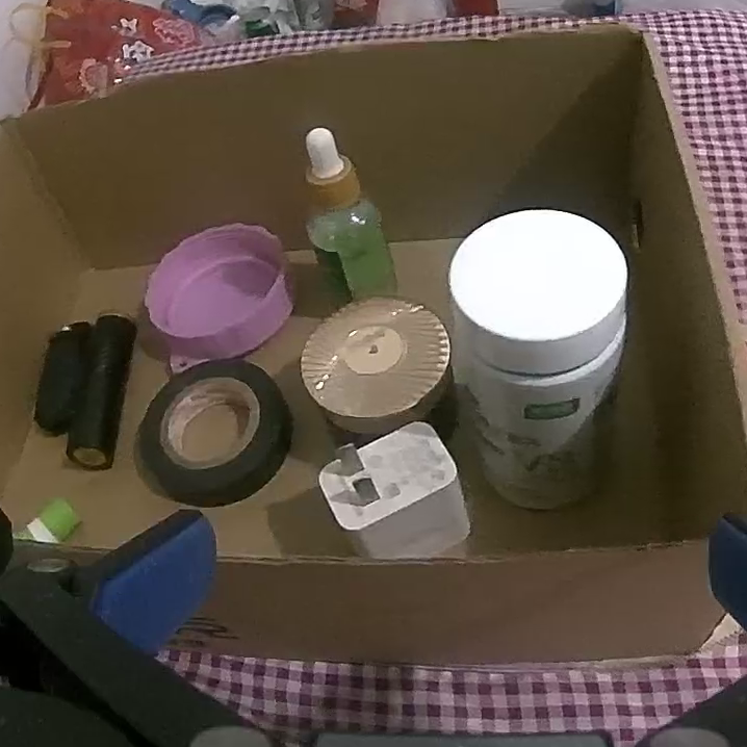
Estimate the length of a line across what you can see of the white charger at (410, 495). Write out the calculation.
True size ~ 4.3 cm
Edges: (338, 524), (459, 477)
Apparent size = sqrt((459 - 338)**2 + (524 - 477)**2) = 130 px
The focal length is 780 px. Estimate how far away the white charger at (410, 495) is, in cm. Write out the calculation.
Depth = focal length * true size / apparent size = 780 * 4.3 / 130 = 25.8 cm
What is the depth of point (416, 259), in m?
0.401
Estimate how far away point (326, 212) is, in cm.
32.7
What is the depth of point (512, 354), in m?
0.224
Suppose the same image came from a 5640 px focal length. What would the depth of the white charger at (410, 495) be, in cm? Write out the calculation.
Depth = focal length * true size / apparent size = 5640 * 4.3 / 130 = 186.6 cm
